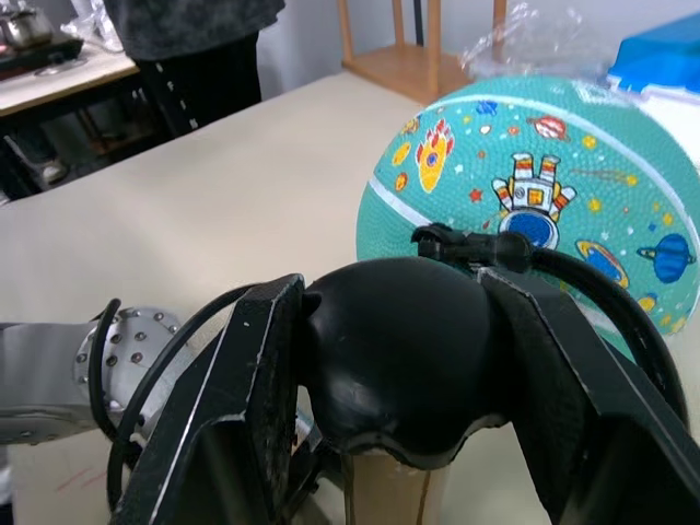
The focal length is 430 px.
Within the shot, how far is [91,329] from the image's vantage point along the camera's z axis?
0.766ft

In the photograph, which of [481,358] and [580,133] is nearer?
[481,358]

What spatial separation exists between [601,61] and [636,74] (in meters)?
0.137

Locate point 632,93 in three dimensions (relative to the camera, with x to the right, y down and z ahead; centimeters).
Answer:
(29.4, -17.1, 43.6)

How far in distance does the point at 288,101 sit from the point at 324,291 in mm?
784

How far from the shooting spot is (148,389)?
193mm

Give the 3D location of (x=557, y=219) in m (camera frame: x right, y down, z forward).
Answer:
(0.084, -0.016, 0.170)

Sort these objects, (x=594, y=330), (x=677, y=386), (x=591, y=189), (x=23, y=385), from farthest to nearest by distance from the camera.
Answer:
1. (x=23, y=385)
2. (x=591, y=189)
3. (x=677, y=386)
4. (x=594, y=330)

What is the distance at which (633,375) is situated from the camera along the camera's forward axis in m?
0.060

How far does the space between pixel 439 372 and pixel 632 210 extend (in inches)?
5.68

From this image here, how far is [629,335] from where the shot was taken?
0.118 meters

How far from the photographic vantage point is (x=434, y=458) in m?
0.069

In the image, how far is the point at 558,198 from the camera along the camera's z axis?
0.558 ft

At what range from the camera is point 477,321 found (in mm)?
79

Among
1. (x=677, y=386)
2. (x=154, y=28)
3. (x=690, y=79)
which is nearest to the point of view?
(x=677, y=386)

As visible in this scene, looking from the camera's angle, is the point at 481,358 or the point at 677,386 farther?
the point at 677,386

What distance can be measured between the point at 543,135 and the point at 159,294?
34.7 cm

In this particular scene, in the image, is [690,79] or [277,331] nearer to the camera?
[277,331]

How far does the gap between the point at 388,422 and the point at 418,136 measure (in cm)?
16.7

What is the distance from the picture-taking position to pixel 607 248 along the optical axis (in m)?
0.172

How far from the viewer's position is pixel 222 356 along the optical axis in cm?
6.6

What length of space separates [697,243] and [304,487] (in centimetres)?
22.3

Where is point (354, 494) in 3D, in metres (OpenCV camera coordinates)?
(0.002, 0.054, 0.099)
